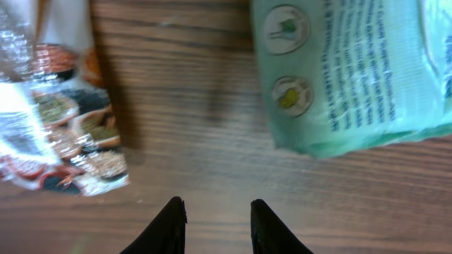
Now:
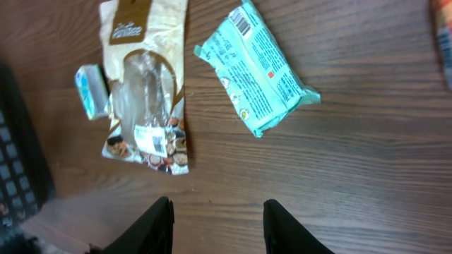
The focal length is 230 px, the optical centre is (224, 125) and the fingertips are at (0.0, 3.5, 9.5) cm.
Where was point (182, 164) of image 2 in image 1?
[112, 174]
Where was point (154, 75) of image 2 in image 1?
out of view
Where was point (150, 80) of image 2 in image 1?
out of view
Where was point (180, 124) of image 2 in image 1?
[86, 69]
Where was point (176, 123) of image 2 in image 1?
[72, 64]
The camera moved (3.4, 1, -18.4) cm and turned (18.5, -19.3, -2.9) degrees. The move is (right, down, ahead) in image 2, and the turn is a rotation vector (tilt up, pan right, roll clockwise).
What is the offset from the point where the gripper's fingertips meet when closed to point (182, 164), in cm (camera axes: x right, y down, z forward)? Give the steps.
Match in image 1: (112, 174)
Lens distortion: small
Corrected for the turn = (112, 174) rotated by (-18.5, 19.3, 2.9) degrees = (186, 247)
Parallax in y = 247 - 164 = 83 px
Pixels from centre = 247 - 125 = 122 px
Depth = (focal length * move down - pixels from centre * move ahead) / parallax = (230 * 1 - 122 * (-18.4)) / 83 = (230 - (-2244.8)) / 83 = 2474.8 / 83 = 29.8 cm
Right of the camera = (x - centre x) * depth / focal length = (182 - 224) * 29.8 / 230 = -5.4 cm
Down from the camera = (y - centre y) * depth / focal length = (164 - 125) * 29.8 / 230 = 5.1 cm
From the fingertips = (right, down, depth) - fingertips = (-5.4, 5.1, 29.8) - (0.0, 3.5, 9.5) = (-5.4, 1.6, 20.3) cm
Between the fingers? no
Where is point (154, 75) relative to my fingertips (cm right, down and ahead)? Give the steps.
Match in image 1: out of view, so can't triangulate
Depth ≈ 27.8 cm
Right of the camera = (x - centre x) * depth / focal length = (154 - 224) * 27.8 / 230 = -8.5 cm
Down from the camera = (y - centre y) * depth / focal length = (75 - 125) * 27.8 / 230 = -6.0 cm
From the fingertips = (right, down, depth) - fingertips = (-8.5, -6.0, 27.8) - (0.0, 3.5, 9.5) = (-8.5, -9.5, 18.3) cm
Between the fingers? no
